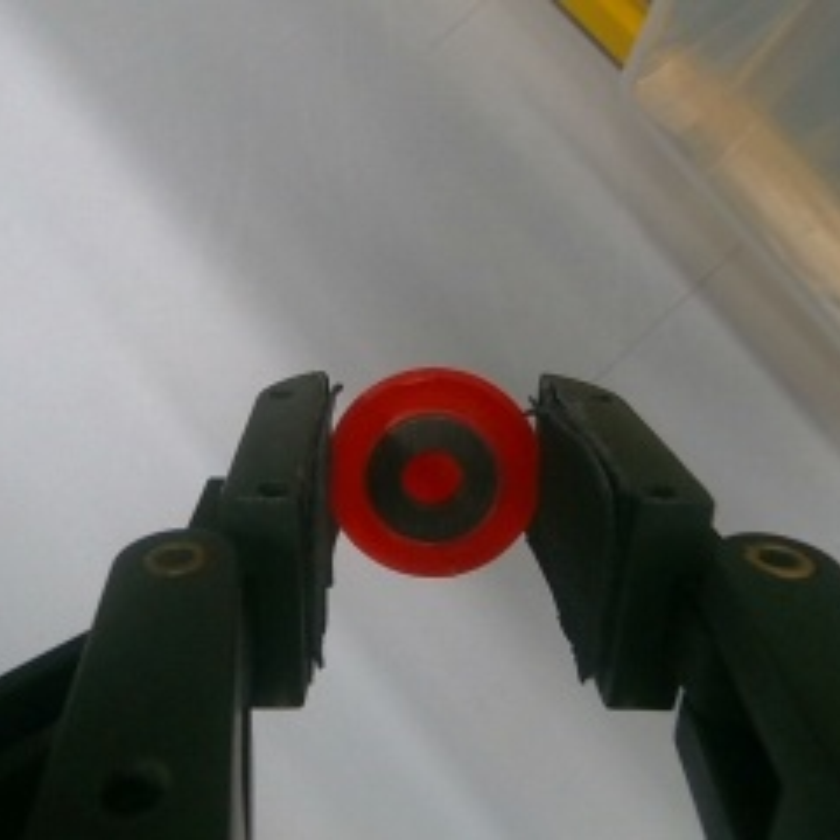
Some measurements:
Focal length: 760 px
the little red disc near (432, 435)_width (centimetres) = 2.4
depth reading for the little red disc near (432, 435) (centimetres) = 8.8
